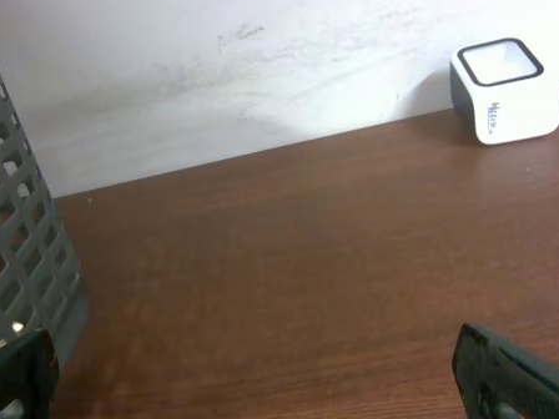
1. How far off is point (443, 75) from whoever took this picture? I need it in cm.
Somewhere near 58 cm.
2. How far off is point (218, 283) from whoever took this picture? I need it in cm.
Somewhere near 39 cm.
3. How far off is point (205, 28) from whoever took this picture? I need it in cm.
Somewhere near 55 cm.
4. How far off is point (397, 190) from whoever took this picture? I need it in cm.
Somewhere near 45 cm.
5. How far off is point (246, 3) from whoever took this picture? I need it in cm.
Somewhere near 53 cm.
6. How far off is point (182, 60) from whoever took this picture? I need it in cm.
Somewhere near 57 cm.
